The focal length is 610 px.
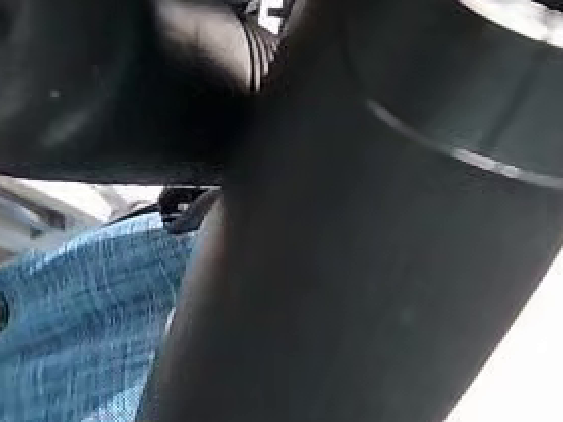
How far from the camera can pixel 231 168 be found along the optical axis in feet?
0.22

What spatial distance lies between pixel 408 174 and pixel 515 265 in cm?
1.5

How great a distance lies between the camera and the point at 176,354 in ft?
0.23

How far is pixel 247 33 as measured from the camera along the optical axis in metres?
0.08

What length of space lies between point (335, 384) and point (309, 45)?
33 mm

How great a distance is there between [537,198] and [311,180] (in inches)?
0.77

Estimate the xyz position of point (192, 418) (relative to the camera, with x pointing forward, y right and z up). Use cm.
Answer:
(6.9, -1.0, -2.3)

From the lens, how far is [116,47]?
0.06 metres

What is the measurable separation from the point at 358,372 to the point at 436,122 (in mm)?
26

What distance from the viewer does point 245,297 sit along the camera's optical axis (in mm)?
63

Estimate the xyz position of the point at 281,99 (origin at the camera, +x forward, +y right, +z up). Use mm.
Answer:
(61, 0, 11)

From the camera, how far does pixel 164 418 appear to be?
0.07 metres

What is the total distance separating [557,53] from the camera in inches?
2.00

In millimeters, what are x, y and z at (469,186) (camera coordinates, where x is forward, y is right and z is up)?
(55, 16, 2)

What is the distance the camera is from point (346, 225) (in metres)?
0.06

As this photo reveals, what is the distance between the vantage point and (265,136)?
6.2cm
